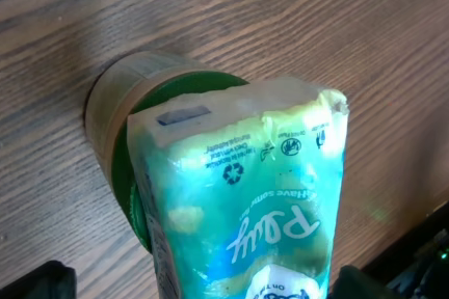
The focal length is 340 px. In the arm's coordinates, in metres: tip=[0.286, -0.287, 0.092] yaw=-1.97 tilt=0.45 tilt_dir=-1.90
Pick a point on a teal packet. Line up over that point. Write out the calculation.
Teal packet: pixel (236, 148)
Spot straight below the gripper: (198, 279)
Gap right in the picture ≈ 0.003 m
Gap up in the picture ≈ 0.044 m
Picture right, in the arm's axes = (cos(yaw), sin(yaw)) = (cos(-1.97), sin(-1.97)) = (-0.389, -0.921)
Picture up, in the arm's axes = (-sin(yaw), cos(yaw)) = (0.921, -0.389)
Move = gap right × picture right + gap up × picture up = 0.003 × (-0.389, -0.921) + 0.044 × (0.921, -0.389) = (0.039, -0.020) m
New position = tip + move = (0.286, -0.287) + (0.039, -0.020) = (0.325, -0.307) m
Length of the move = √(0.039² + (-0.020)²) = 0.044 m
Already lined up (within 0.02 m)? 0.044 ≥ 0.02, so no
